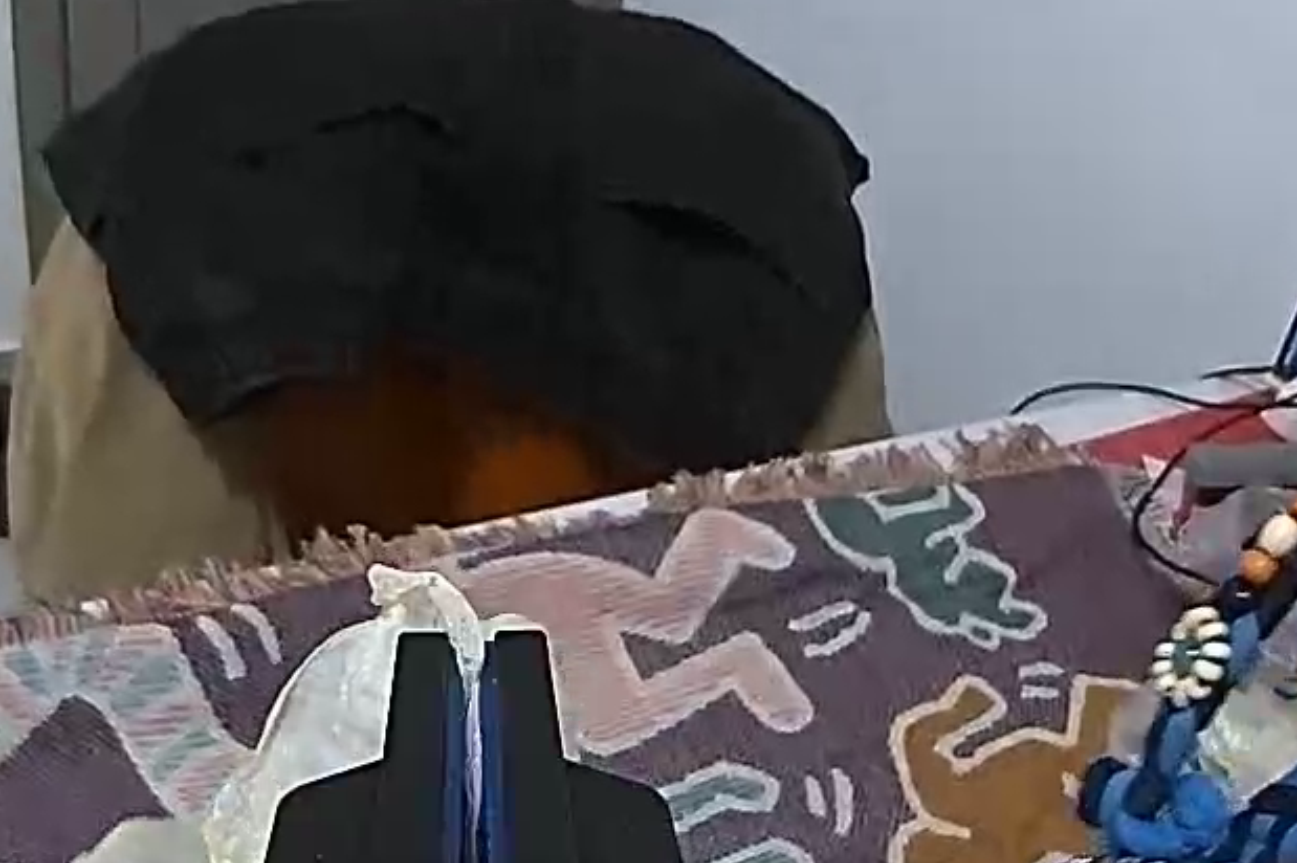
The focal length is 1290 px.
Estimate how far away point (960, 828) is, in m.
0.48
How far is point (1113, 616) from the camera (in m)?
0.59
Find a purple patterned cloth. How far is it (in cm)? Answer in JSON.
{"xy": [862, 696], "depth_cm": 53.7}
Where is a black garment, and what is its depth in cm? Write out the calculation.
Location: (606, 214)
Endpoints: (50, 176), (863, 261)
Size in pixels = √((863 - 50)² + (261 - 176)²) = 817 px
Real size ≈ 48.1 cm
Distance = focal length · real size / size in pixels = 1290 · 48.1 / 817 = 75.9 cm
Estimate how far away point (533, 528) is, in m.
0.60
